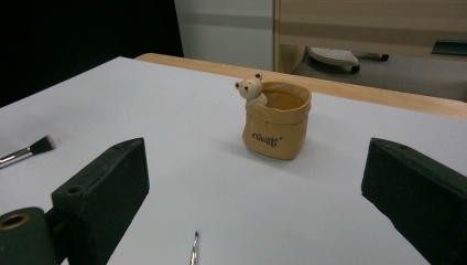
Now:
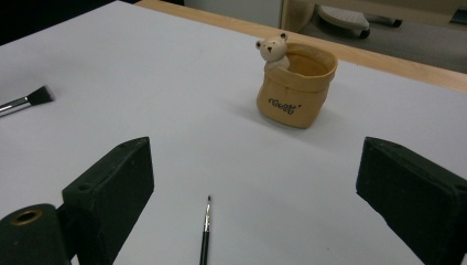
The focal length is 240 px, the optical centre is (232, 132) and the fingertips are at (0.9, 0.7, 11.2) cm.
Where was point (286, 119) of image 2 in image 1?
[271, 152]
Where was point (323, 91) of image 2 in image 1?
[301, 122]
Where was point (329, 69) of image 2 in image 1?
[305, 102]
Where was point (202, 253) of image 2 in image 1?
out of view
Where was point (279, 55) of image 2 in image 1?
[256, 93]
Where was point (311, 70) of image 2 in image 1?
[290, 104]
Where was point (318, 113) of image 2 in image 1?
[302, 144]
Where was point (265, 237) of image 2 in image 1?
out of view
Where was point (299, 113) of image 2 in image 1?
[281, 145]
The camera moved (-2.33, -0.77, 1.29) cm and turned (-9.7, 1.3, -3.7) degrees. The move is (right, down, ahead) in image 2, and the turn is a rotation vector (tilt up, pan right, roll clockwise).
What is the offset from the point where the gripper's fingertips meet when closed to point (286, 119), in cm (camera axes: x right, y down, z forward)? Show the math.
In image 1: (271, 152)
Lens distortion: small
Without the rotation = (271, 152) rotated by (9.7, -1.3, 3.7) degrees = (265, 114)
Disparity in x = 265 - 286 = -21 px
Pixels from centre = 265 - 232 = 33 px
Depth = (focal length · move right - pixels from centre · move ahead) / disparity = (240 · (-2.33) - 33 · 1.29) / (-21) = (-559.2 - 42.57) / (-21) = -601.77 / (-21) = 28.7 cm
Right of the camera = (x - centre x) · depth / focal length = (286 - 232) · 28.7 / 240 = 6.5 cm
Down from the camera = (y - centre y) · depth / focal length = (119 - 132) · 28.7 / 240 = -1.6 cm
Offset = (right, down, depth) - fingertips = (6.5, -1.6, 28.7) - (0.9, 0.7, 11.2) = (5.6, -2.3, 17.5) cm
Would the fingertips close on that exact spot? no
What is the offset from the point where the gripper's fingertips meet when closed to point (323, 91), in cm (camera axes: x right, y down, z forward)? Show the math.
In image 1: (301, 122)
Lens distortion: small
Without the rotation = (301, 122) rotated by (9.7, -1.3, 3.7) degrees = (298, 85)
Disparity in x = 298 - 323 = -25 px
Pixels from centre = 298 - 232 = 66 px
Depth = (focal length · move right - pixels from centre · move ahead) / disparity = (240 · (-2.33) - 66 · 1.29) / (-25) = (-559.2 - 85.14) / (-25) = -644.34 / (-25) = 25.8 cm
Right of the camera = (x - centre x) · depth / focal length = (323 - 232) · 25.8 / 240 = 9.8 cm
Down from the camera = (y - centre y) · depth / focal length = (91 - 132) · 25.8 / 240 = -4.4 cm
Offset = (right, down, depth) - fingertips = (9.8, -4.4, 25.8) - (0.9, 0.7, 11.2) = (8.9, -5.1, 14.6) cm
Would the fingertips close on that exact spot? no
